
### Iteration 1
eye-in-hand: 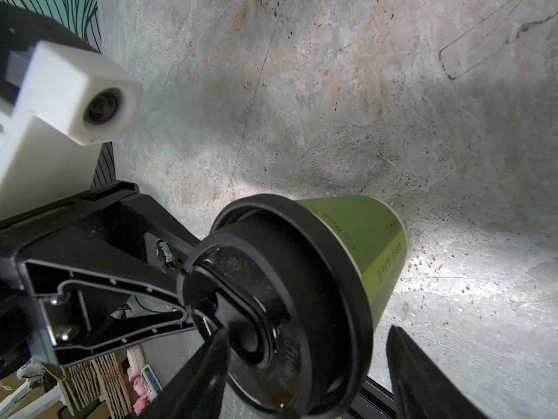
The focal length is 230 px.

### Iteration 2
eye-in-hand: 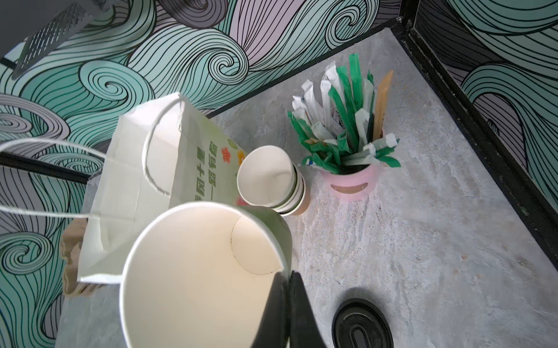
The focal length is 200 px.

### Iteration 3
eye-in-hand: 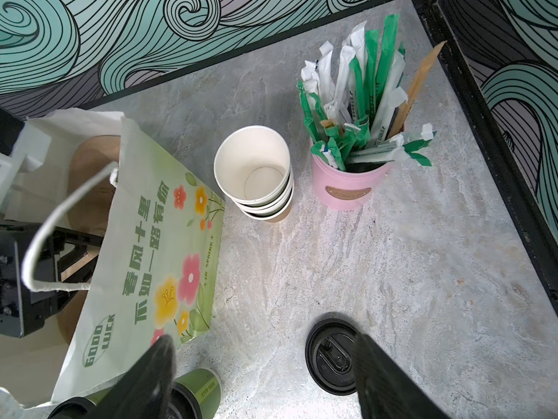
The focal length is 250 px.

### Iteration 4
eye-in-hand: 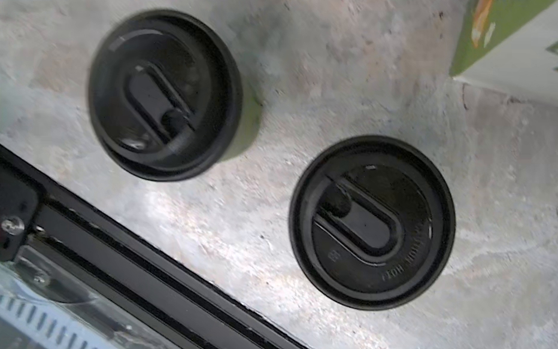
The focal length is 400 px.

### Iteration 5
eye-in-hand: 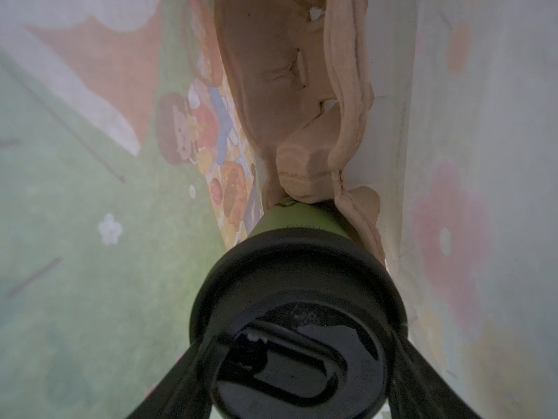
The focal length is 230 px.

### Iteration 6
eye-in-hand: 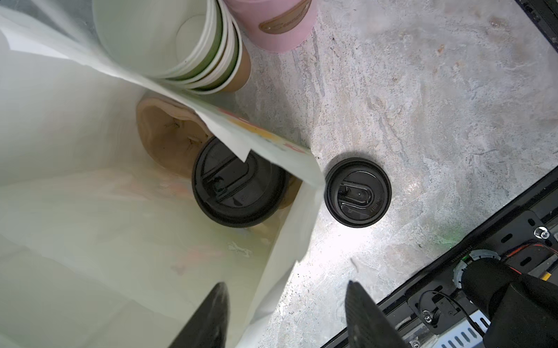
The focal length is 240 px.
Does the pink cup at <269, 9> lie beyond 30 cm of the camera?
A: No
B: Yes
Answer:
A
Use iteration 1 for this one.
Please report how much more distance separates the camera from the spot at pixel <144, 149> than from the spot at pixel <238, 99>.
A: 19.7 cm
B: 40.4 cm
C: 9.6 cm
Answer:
A
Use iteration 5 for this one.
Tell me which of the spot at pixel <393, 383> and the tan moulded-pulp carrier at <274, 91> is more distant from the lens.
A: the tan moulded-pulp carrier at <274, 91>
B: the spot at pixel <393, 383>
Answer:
A
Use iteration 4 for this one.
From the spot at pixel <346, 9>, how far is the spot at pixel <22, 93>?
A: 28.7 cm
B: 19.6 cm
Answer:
A
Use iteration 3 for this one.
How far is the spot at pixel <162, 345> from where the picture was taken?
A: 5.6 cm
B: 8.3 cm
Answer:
B
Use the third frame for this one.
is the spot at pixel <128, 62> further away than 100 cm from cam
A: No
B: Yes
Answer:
A
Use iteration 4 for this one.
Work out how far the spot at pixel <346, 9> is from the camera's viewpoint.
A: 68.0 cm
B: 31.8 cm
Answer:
B
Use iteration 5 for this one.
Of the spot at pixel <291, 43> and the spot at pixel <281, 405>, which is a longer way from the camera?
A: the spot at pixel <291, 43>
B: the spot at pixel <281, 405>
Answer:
A
